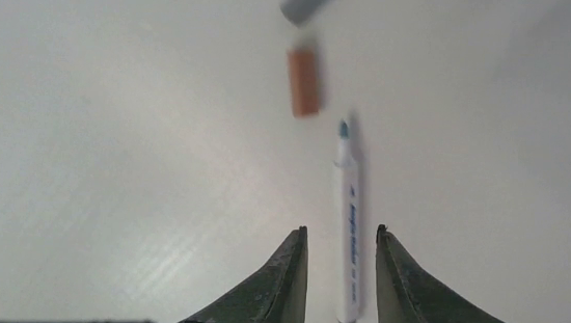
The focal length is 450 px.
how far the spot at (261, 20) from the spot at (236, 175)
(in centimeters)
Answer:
Looks like 7.9 cm.
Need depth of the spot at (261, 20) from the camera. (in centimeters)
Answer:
Close to 21.7 cm.
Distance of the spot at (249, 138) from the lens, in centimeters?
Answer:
Maybe 23.5 cm.
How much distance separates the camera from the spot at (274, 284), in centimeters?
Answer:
9.6 cm from the camera.
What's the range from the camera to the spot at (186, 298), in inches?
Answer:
Estimated at 11.0 in.
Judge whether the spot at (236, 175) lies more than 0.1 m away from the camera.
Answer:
Yes
